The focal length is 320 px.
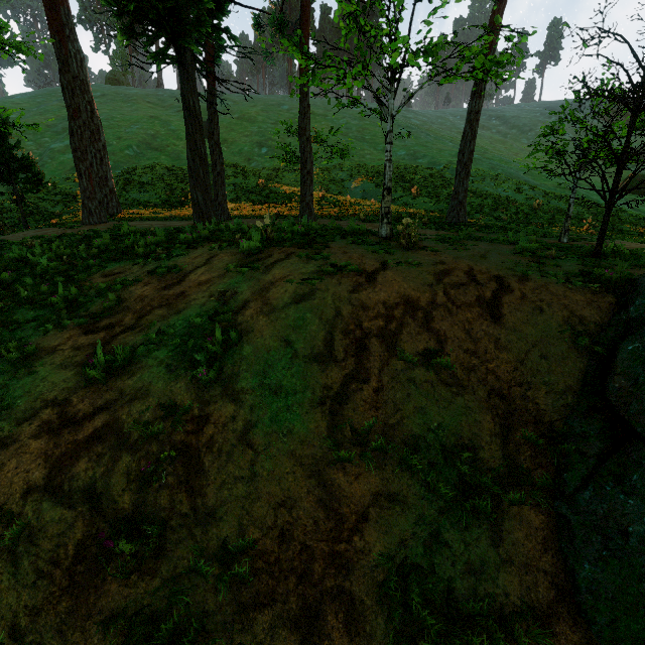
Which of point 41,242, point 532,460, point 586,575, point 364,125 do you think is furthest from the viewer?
point 364,125

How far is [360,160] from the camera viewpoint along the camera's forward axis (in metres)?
37.3

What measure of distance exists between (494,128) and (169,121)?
71.9 m

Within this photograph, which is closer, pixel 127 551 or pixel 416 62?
pixel 127 551

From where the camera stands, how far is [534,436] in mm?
4434

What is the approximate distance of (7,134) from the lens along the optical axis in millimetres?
18047

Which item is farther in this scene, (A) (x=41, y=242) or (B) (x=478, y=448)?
(A) (x=41, y=242)

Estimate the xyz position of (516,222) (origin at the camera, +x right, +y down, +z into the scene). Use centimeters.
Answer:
(1266, -654, 2105)

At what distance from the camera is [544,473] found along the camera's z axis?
426 cm

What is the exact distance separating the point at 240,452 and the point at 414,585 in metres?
2.62

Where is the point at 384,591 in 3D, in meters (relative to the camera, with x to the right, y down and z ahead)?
(0.72, 3.13, 3.75)

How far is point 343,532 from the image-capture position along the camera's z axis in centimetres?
408

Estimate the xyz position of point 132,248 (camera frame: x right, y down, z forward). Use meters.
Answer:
(-6.02, -2.35, 10.22)

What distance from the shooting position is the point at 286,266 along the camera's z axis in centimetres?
654

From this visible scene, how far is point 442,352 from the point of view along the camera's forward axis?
4984 millimetres

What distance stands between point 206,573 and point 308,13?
19.5 metres

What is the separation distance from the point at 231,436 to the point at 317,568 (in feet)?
6.25

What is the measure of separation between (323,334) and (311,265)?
196cm

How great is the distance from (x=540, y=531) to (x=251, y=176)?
32825 millimetres

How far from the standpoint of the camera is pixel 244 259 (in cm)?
733

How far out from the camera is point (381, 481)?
169 inches

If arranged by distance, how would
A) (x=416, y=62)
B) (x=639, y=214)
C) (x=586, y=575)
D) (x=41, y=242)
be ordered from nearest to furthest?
(x=586, y=575)
(x=416, y=62)
(x=41, y=242)
(x=639, y=214)

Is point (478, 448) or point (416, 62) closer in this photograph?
point (478, 448)
